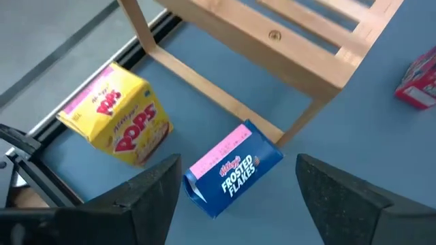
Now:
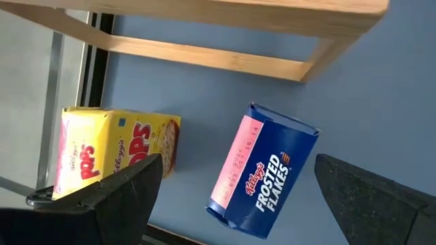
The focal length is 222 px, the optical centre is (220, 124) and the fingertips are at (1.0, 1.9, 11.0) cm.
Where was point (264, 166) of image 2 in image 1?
[240, 160]
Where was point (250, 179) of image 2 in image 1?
[226, 164]
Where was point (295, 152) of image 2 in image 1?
[264, 160]
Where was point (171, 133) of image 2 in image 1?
[162, 132]
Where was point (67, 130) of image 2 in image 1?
[108, 73]
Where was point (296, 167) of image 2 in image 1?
[260, 171]
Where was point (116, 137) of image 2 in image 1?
[137, 100]
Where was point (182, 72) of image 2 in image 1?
[195, 100]
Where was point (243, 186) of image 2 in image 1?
[219, 167]
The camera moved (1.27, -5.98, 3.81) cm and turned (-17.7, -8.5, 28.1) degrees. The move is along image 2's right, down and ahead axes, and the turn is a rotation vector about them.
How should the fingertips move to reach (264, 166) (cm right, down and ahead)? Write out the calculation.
In image 1: (240, 160)
Lens distortion: small
Corrected for the turn = (240, 160) rotated by (17.7, 8.5, -28.1) degrees = (271, 71)
Parallax in y = 71 - 166 = -95 px
Pixels from centre = 71 - 124 = -53 px
Depth = (focal length · move down - pixels from centre · move ahead) / parallax = (222 · (-5.98) - (-53) · 3.81) / (-95) = (-1327.56 - (-201.93)) / (-95) = -1125.63 / (-95) = 11.8 cm
Right of the camera = (x - centre x) · depth / focal length = (264 - 220) · 11.8 / 222 = 2.3 cm
Down from the camera = (y - centre y) · depth / focal length = (166 - 124) · 11.8 / 222 = 2.2 cm
Offset = (right, down, depth) - fingertips = (2.3, 2.2, 11.8) - (1.0, 1.9, 11.0) = (1.3, 0.3, 0.8) cm
Between the fingers? maybe
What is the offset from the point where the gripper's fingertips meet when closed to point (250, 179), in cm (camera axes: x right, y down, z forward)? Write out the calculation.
In image 1: (226, 164)
Lens distortion: small
Corrected for the turn = (226, 164) rotated by (17.7, 8.5, -28.1) degrees = (260, 82)
Parallax in y = 82 - 179 = -97 px
Pixels from centre = 82 - 124 = -42 px
Depth = (focal length · move down - pixels from centre · move ahead) / parallax = (222 · (-5.98) - (-42) · 3.81) / (-97) = (-1327.56 - (-160.02)) / (-97) = -1167.54 / (-97) = 12.0 cm
Right of the camera = (x - centre x) · depth / focal length = (250 - 220) · 12.0 / 222 = 1.6 cm
Down from the camera = (y - centre y) · depth / focal length = (179 - 124) · 12.0 / 222 = 3.0 cm
Offset = (right, down, depth) - fingertips = (1.6, 3.0, 12.0) - (1.0, 1.9, 11.0) = (0.6, 1.1, 1.0) cm
Between the fingers? maybe
